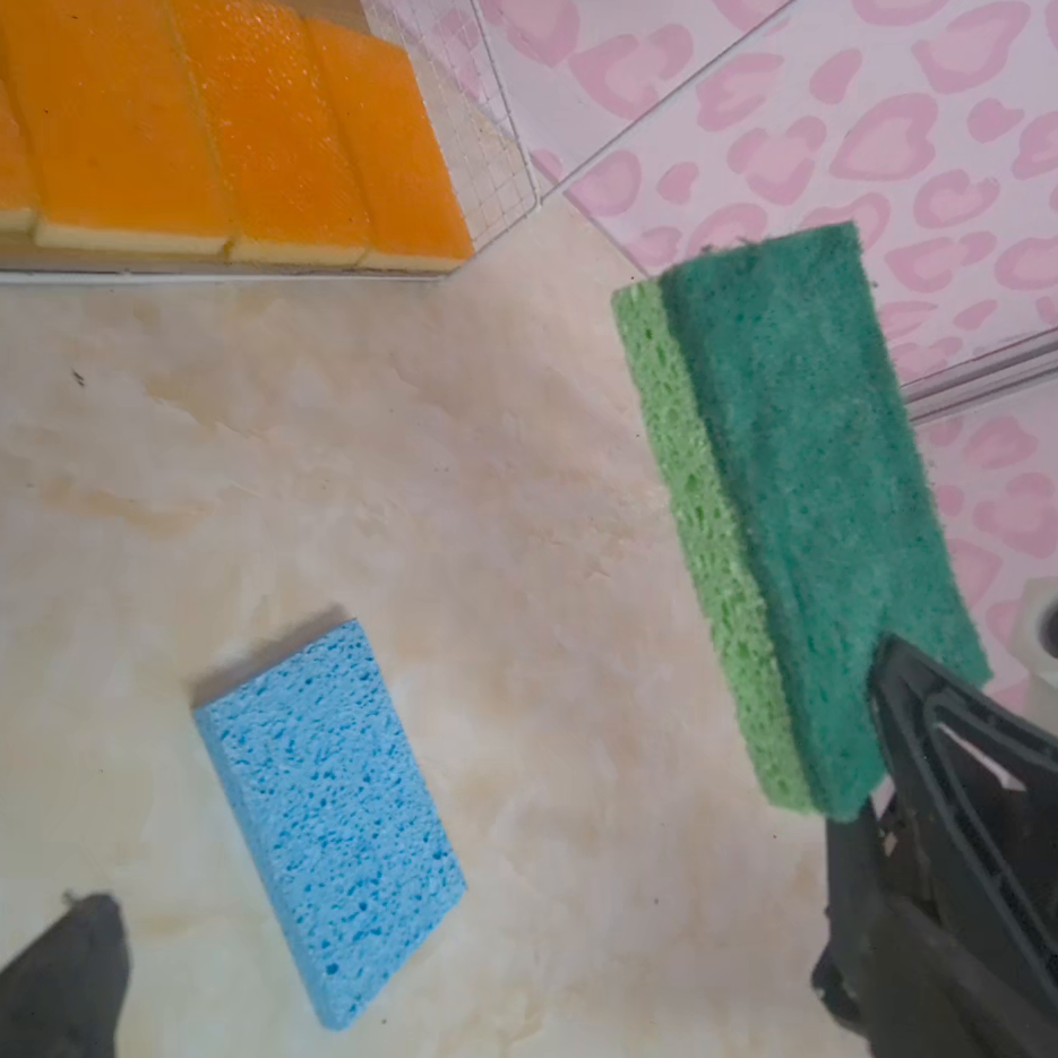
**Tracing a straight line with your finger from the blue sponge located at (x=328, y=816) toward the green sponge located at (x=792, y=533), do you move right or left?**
right

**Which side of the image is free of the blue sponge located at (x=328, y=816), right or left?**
right

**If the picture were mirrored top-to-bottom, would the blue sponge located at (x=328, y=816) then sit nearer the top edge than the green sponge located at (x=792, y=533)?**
yes

